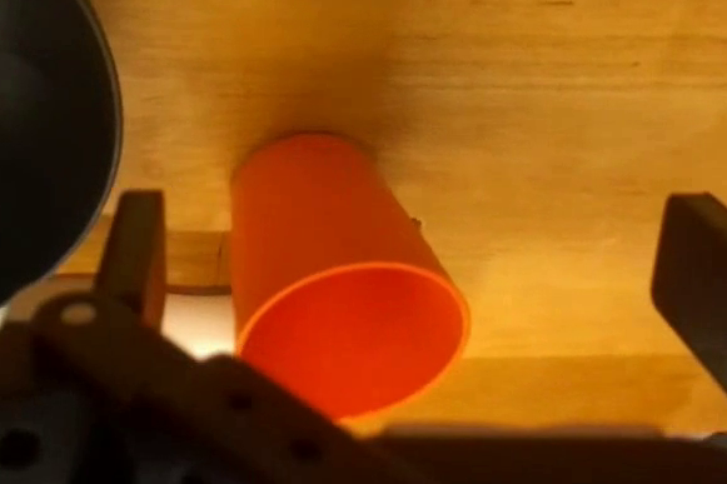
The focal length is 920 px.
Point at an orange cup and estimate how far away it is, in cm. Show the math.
Location: (345, 297)
Edges: (247, 161), (398, 401)
Apparent size = sqrt((398 - 247)^2 + (401 - 161)^2) = 284 px
True size ≈ 10.0 cm
Depth = focal length * true size / apparent size = 920 * 10.0 / 284 = 32.4 cm
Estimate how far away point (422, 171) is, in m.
0.368
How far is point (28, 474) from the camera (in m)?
0.115
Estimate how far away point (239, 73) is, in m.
0.328
